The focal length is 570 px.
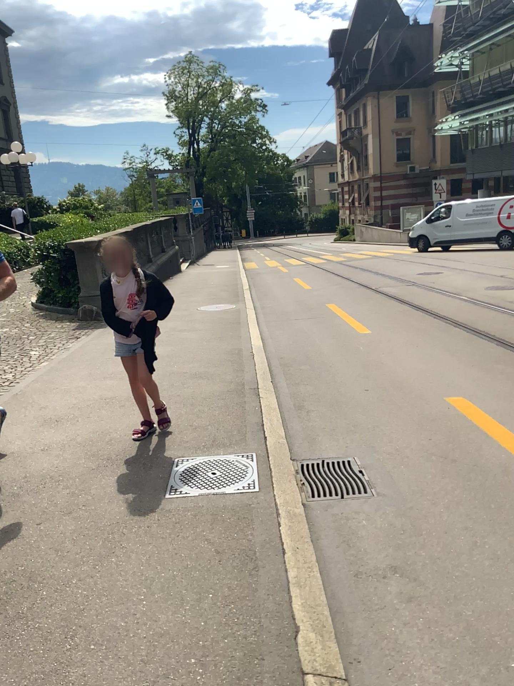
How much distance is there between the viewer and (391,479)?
329 cm

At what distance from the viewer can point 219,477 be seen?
10.8 ft

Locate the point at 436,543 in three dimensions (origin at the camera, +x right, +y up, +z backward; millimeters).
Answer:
(831, -959, -2619)

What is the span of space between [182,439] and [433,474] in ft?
5.56

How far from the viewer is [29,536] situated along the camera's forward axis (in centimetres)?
276

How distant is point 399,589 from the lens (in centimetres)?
232

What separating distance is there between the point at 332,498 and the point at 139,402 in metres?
1.51

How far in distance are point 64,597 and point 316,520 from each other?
4.06 feet

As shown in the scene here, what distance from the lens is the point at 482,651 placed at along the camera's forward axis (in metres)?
1.96

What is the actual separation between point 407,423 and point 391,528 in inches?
56.3

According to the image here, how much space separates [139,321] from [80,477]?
1.05 m

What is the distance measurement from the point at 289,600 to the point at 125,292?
2240 mm

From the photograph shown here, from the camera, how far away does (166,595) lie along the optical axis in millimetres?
2248

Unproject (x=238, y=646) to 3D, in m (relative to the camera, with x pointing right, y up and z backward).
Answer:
(-0.06, -1.07, -1.96)

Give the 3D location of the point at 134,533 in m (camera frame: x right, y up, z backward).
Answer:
(-0.58, -0.94, -2.72)

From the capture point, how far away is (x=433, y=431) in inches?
156

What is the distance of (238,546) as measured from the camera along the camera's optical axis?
8.44ft

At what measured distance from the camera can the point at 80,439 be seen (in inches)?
158
